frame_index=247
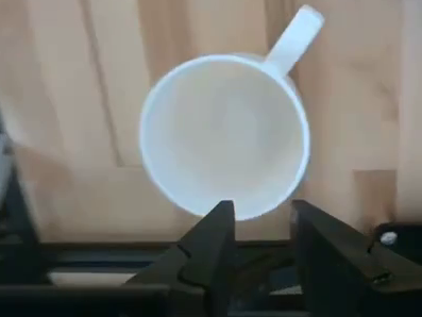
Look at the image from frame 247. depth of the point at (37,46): 27.4 cm
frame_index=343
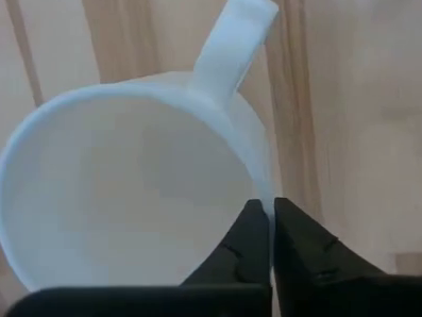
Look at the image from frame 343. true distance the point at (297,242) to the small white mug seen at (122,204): 8.2 cm
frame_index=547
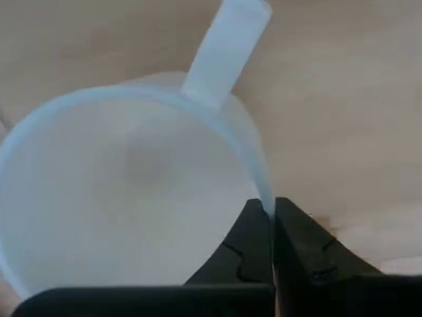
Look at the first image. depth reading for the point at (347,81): 23.6 cm
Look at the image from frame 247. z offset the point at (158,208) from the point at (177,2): 6.1 cm
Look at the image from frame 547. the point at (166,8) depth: 18.2 cm
